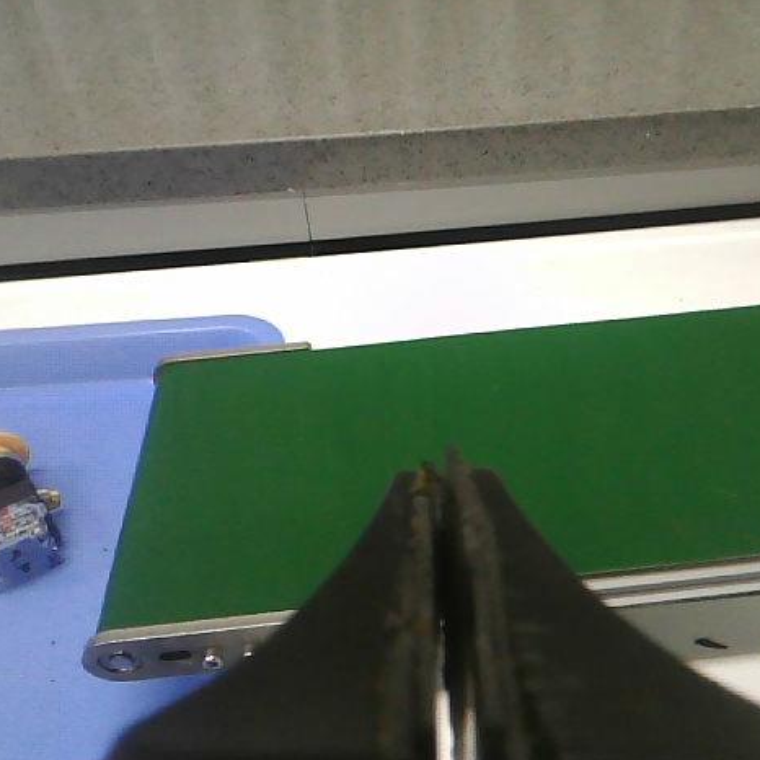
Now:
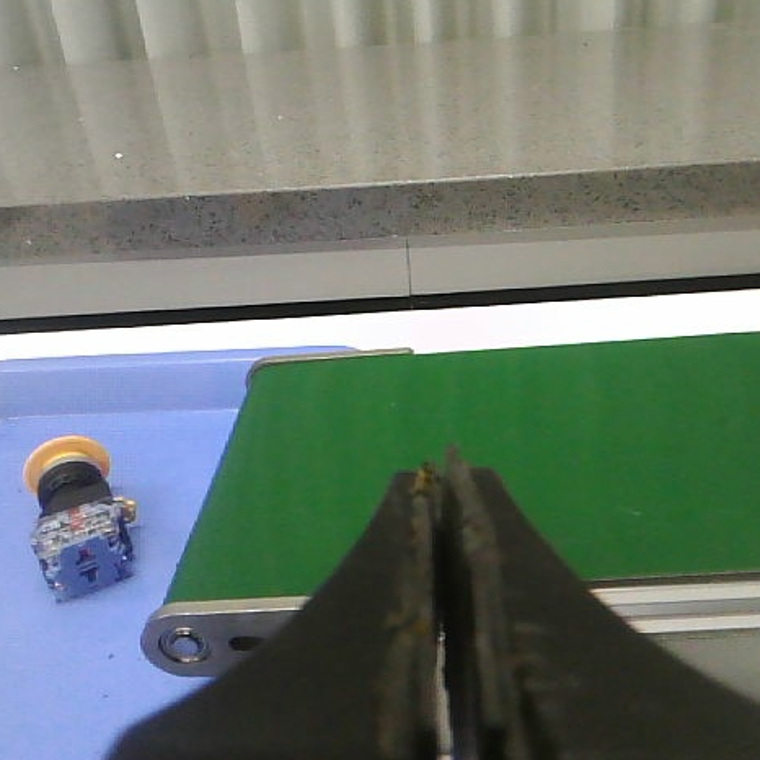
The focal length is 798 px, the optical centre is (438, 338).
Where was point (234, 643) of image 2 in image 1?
[164, 656]
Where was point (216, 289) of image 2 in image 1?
[112, 241]
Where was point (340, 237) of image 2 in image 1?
[235, 191]
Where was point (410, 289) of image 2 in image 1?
[309, 234]
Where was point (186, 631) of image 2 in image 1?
[120, 653]
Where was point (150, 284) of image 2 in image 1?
[44, 239]
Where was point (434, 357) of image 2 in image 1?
[330, 351]
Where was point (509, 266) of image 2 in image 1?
[404, 214]
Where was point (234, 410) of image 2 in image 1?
[143, 378]
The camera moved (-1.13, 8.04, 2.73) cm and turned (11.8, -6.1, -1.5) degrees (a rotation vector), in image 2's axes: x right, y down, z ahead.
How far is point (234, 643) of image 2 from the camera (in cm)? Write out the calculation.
Same point in image 1: (164, 656)
Lens distortion: small
Without the rotation = (164, 656) rotated by (-11.8, 6.1, 1.5) degrees = (221, 845)
Disparity in y = 845 − 643 = 202 px
Pixels from centre = 845 − 338 = 507 px
Depth = (focal length × move down − pixels from centre × move ahead) / disparity = (798 × 8.04 − 507 × 2.73) / 202 = (6415.92 − 1384.11) / 202 = 5031.81 / 202 = 24.9 cm
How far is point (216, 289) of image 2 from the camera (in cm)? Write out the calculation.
Same point in image 1: (112, 241)
Lens distortion: small
Without the rotation = (112, 241) rotated by (-11.8, 6.1, 1.5) degrees = (209, 400)
Disparity in y = 400 − 289 = 111 px
Pixels from centre = 400 − 338 = 62 px
Depth = (focal length × move down − pixels from centre × move ahead) / disparity = (798 × 8.04 − 62 × 2.73) / 111 = (6415.92 − 169.26) / 111 = 6246.66 / 111 = 56.3 cm
